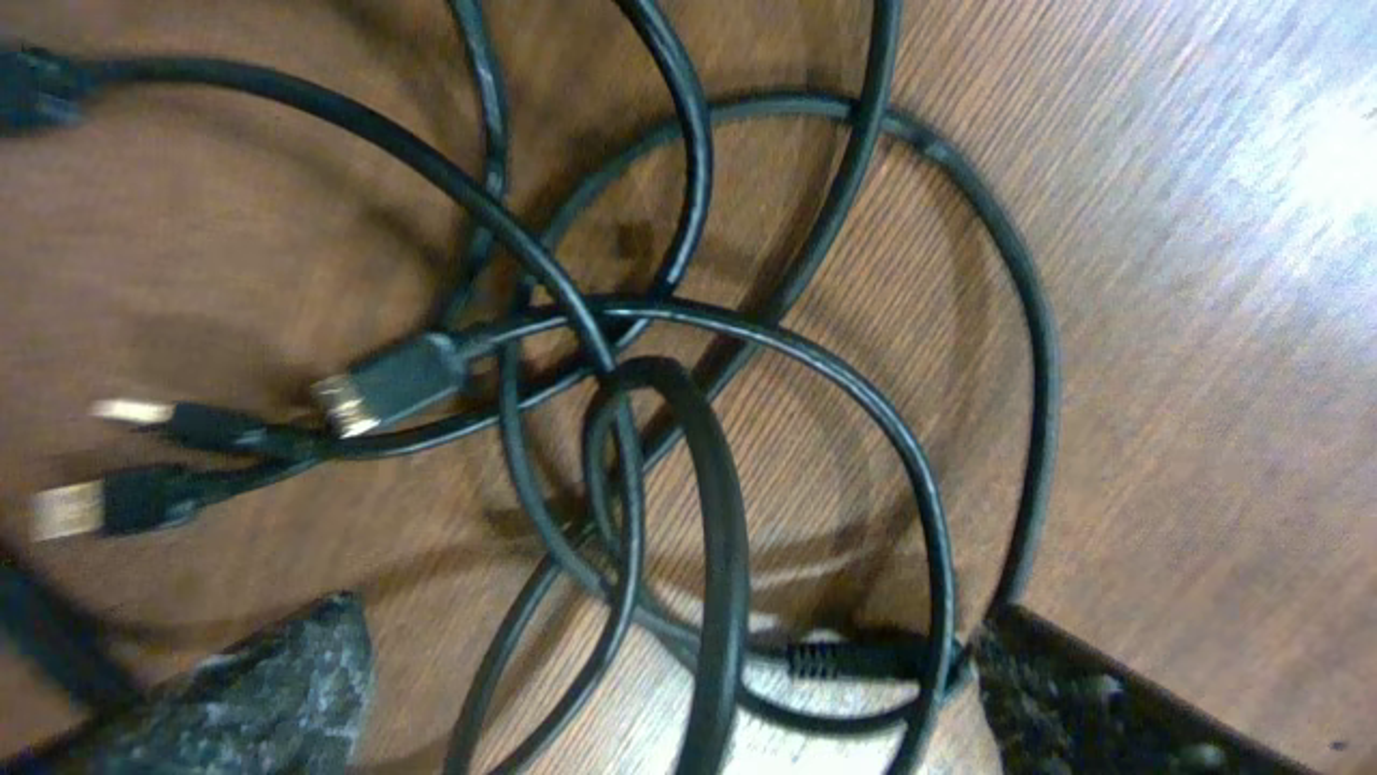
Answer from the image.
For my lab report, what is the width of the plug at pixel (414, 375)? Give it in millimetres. Around 14 millimetres, I'd say.
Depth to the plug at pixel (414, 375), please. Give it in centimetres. Close to 14 centimetres.
